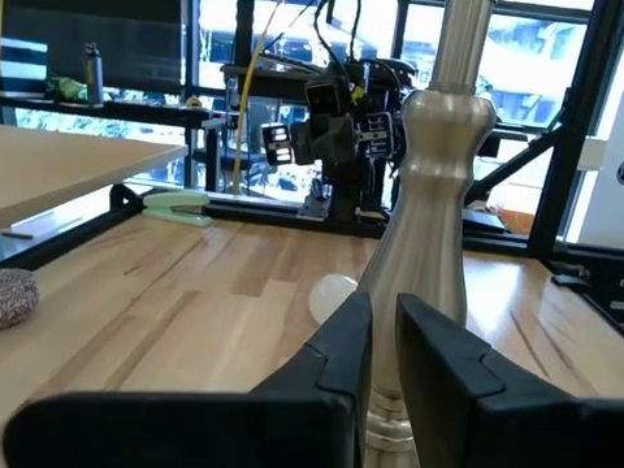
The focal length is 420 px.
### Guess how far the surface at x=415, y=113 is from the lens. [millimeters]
169 millimeters or so.

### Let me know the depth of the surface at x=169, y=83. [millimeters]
The camera is 2695 millimeters from the surface at x=169, y=83.

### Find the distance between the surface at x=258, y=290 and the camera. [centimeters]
About 54.7 centimeters from the camera.

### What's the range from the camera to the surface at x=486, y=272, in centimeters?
That's 68.1 centimeters.

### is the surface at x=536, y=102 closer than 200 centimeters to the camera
no

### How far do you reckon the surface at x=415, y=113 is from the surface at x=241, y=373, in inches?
Somewhere around 11.7 inches.

